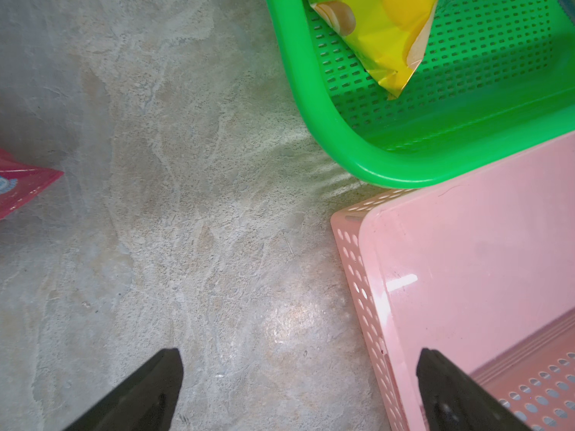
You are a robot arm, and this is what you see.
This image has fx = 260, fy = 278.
(1) What's the forward offset of the pink basket @ (510, 271) from the fingertips along the tool axis, in cm? A rough figure will do. Tell me briefly.
Solution: 16 cm or so.
(2) Say whether the arm needs to shift left or right to align with the pink basket @ (510, 271). Tell me briefly.
Solution: The answer is right.
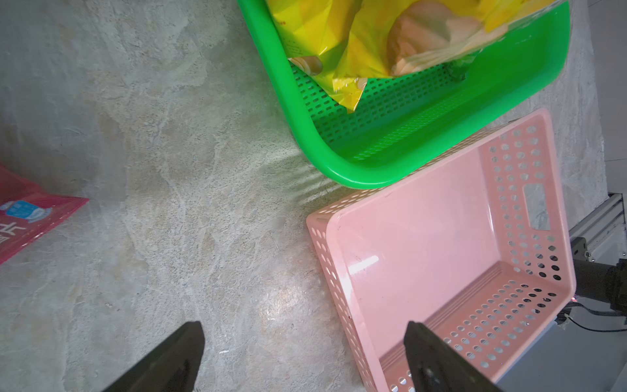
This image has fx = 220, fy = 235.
(3) What's the forward offset of the pink basket @ (432, 249) from the fingertips along the tool axis, in cm? A rough figure will do. Tell me briefly.
Solution: 19 cm or so.
(4) Say whether the arm needs to shift left or right to align with the pink basket @ (432, 249). Tell me briefly.
Solution: The answer is right.
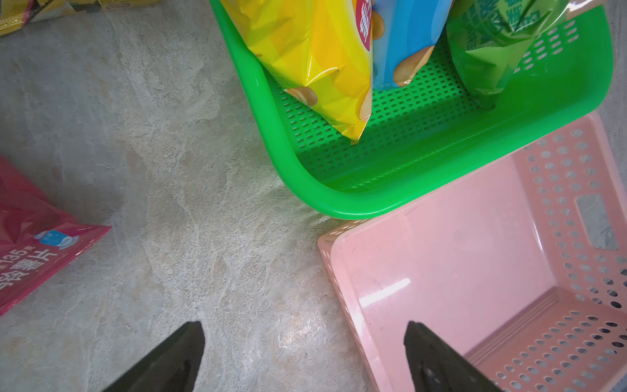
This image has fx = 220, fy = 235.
(5) What's the forward offset of the pink basket @ (482, 262) from the fingertips along the tool axis, in cm? A rough figure will do. Tell me briefly.
Solution: 16 cm or so.
(6) Say whether the arm needs to shift left or right to align with the magenta bag @ (46, 247). Tell me briefly.
Solution: The answer is left.
